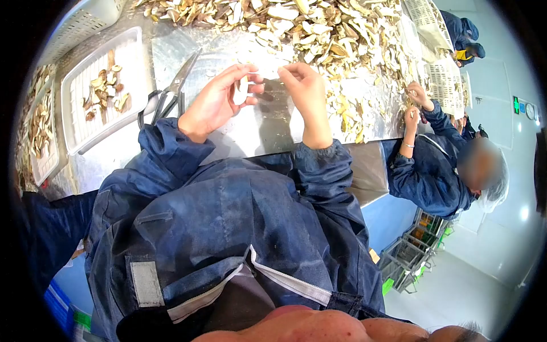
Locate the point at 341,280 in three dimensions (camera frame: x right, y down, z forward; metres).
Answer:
(0.070, 0.130, 0.173)

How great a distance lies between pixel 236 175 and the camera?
0.209 meters

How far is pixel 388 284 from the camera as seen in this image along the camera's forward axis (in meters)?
1.920

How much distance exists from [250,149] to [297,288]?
0.295 metres

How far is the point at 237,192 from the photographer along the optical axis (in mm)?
198

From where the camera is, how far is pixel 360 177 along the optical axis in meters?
0.887

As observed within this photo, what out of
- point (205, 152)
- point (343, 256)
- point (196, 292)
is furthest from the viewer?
point (205, 152)

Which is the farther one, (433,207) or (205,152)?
(433,207)

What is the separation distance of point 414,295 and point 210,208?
333.8 centimetres

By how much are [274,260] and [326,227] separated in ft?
0.418

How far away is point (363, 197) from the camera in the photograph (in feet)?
2.540

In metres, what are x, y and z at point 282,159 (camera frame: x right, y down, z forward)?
(-0.003, -0.034, 0.476)

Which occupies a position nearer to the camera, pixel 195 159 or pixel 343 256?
pixel 343 256

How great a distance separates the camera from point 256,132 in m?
0.364

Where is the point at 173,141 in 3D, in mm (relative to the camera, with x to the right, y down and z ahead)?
(-154, -42, 207)

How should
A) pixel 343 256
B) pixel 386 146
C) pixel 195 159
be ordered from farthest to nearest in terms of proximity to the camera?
1. pixel 386 146
2. pixel 195 159
3. pixel 343 256

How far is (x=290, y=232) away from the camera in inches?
7.03

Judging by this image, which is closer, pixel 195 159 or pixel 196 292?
pixel 196 292

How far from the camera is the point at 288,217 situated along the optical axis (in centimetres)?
19.1

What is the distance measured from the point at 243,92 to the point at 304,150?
0.161m

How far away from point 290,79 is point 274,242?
272 millimetres

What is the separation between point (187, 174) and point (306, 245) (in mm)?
224

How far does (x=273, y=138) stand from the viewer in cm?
38.9
